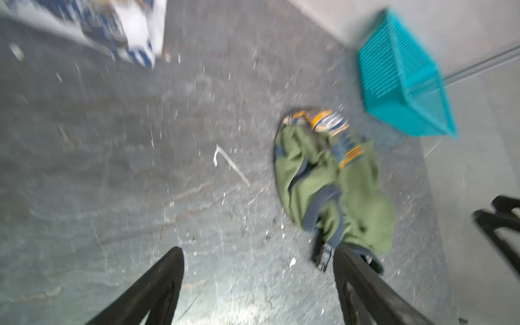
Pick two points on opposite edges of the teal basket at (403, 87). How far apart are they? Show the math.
True size: about 32.8 cm
Edges: (382, 22), (416, 136)
Size in pixels = sqrt((416 - 382)^2 + (136 - 22)^2) = 119 px
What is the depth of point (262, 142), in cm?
29.7
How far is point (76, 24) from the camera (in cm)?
16.7
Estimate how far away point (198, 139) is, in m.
0.24
